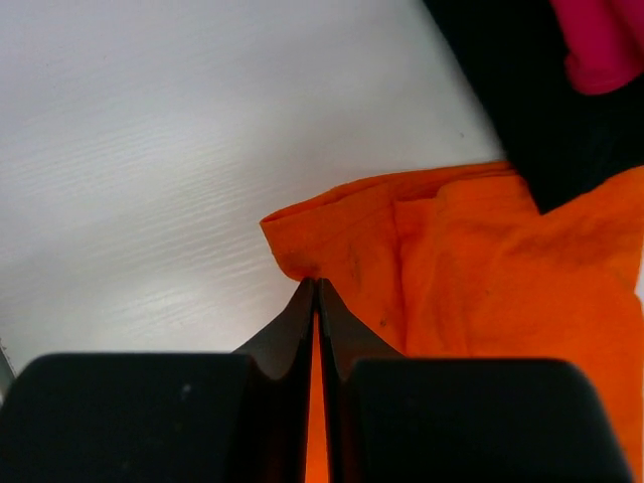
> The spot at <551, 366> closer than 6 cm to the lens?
Yep
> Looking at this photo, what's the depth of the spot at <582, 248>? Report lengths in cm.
Roughly 23.6 cm
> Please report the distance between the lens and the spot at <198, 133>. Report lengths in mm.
Roughly 215 mm
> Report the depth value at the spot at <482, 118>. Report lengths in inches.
Roughly 8.9 in
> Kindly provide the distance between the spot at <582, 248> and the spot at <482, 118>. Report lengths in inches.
Roughly 3.9 in
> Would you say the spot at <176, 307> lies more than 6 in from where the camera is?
Yep
